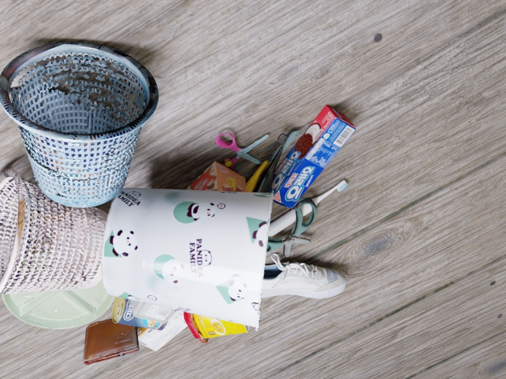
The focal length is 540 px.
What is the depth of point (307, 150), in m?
1.018
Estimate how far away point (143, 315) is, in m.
1.147
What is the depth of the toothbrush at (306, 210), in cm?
114.3
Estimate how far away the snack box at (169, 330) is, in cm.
126.5
